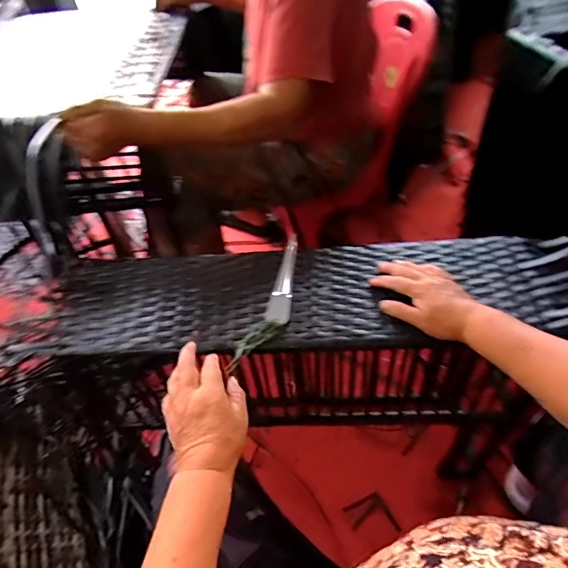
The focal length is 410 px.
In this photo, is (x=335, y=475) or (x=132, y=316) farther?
(x=335, y=475)

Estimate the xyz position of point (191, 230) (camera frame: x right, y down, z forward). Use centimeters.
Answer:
(-23.2, -13.4, 103.3)

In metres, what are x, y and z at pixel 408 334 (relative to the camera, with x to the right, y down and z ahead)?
(0.157, 0.064, 0.521)

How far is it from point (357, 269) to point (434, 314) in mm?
146

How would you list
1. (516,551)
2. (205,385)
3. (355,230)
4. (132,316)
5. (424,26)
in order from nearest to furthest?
(516,551) < (205,385) < (132,316) < (424,26) < (355,230)

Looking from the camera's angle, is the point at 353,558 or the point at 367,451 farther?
the point at 367,451

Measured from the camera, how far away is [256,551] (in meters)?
0.420

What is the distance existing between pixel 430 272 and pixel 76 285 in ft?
1.687

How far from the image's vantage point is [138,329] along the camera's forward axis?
1.883 ft

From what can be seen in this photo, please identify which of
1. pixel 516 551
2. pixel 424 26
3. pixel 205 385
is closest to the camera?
pixel 516 551

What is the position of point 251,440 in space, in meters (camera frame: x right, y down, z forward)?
(-0.073, 0.350, 0.922)

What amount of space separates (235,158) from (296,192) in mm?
154

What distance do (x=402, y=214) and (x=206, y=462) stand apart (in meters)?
1.176

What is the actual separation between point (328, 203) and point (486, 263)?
1.488 ft

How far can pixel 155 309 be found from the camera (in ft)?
1.953

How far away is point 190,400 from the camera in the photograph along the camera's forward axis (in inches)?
16.31

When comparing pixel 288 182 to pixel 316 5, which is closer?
pixel 316 5

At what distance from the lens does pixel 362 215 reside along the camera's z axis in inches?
53.72

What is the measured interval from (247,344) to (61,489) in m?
0.630

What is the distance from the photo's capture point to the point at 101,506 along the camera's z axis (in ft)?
2.800

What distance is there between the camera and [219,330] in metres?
0.556

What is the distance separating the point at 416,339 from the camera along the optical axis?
0.518 m

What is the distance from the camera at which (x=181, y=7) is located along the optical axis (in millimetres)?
1091
